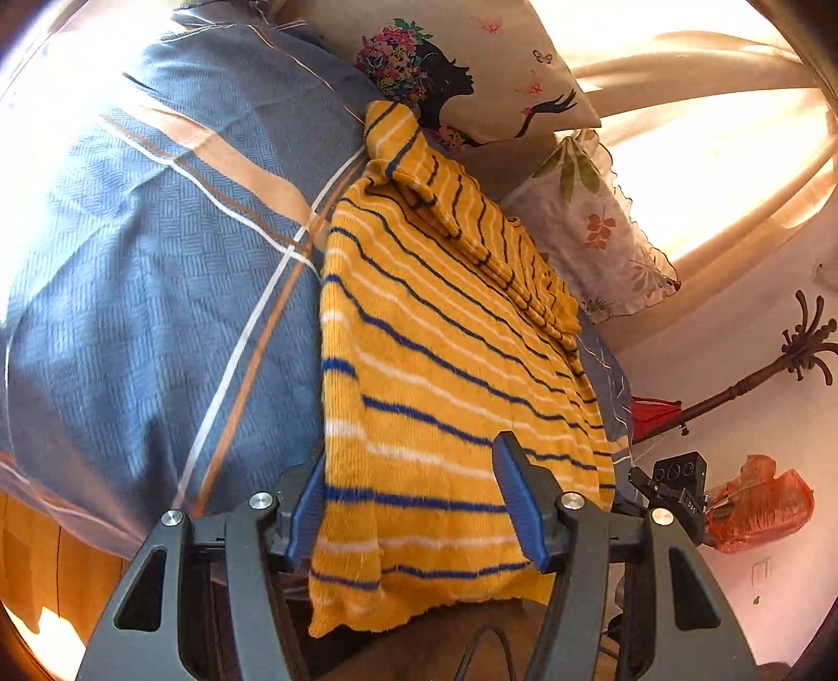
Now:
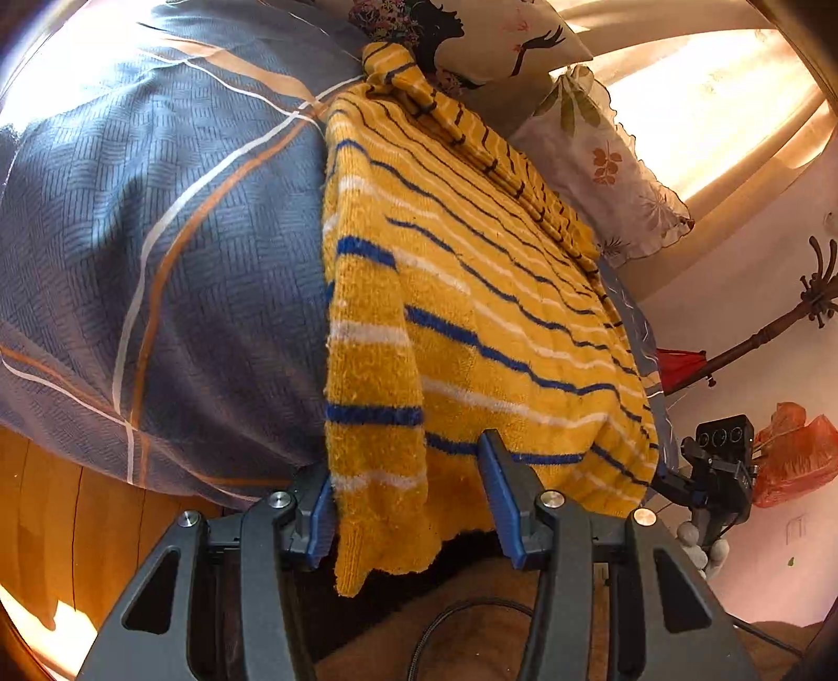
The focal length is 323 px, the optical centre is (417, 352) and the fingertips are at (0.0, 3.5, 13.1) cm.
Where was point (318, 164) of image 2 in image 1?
[314, 337]
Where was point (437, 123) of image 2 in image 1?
[435, 218]
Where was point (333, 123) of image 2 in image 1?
[330, 250]
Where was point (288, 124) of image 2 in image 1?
[283, 270]
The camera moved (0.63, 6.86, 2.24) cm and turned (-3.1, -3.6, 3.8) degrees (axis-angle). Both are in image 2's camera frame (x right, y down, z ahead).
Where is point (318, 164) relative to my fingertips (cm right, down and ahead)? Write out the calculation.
In image 1: (314, 337)
Lens distortion: too large to triangulate
Estimated depth: about 11.6 cm
Right of the camera: about -4.2 cm
Down from the camera: about -8.0 cm
From the fingertips = (right, down, depth) - fingertips = (-4.2, -8.0, 11.6) - (0.0, 3.5, 13.1) = (-4.2, -11.5, -1.5) cm
Between the fingers? no
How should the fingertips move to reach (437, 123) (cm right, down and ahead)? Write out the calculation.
In image 1: (435, 218)
Lens distortion: too large to triangulate
Estimated depth: about 22.3 cm
Right of the camera: about 1.7 cm
Down from the camera: about -19.4 cm
From the fingertips = (right, down, depth) - fingertips = (1.7, -19.4, 22.3) - (0.0, 3.5, 13.1) = (1.7, -22.9, 9.2) cm
Between the fingers? no
